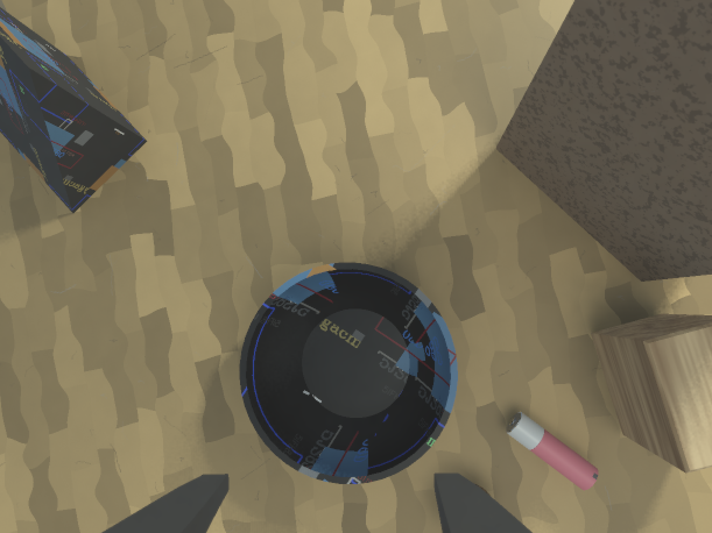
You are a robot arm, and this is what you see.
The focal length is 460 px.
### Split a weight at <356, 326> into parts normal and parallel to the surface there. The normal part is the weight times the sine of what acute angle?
90°

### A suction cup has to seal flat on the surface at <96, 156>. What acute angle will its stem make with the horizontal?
0°

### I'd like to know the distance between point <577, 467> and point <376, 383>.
0.12 meters

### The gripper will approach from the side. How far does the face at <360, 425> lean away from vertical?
42°

